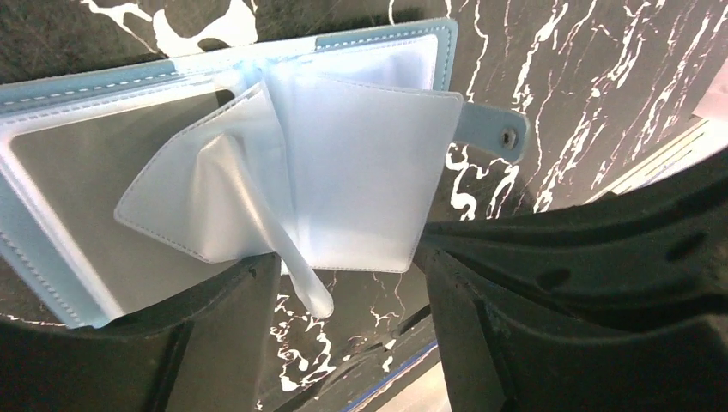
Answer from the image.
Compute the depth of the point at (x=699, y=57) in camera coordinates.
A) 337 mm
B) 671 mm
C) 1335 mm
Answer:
A
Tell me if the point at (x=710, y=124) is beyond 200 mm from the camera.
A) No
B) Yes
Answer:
B
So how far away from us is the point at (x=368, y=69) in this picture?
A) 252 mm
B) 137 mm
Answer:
B
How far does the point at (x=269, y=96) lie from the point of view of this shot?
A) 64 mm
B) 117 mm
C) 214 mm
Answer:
B
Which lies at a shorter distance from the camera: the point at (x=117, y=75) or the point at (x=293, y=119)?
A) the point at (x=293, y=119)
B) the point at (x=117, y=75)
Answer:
B
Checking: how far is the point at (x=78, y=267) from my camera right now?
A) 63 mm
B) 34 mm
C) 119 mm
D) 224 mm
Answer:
C
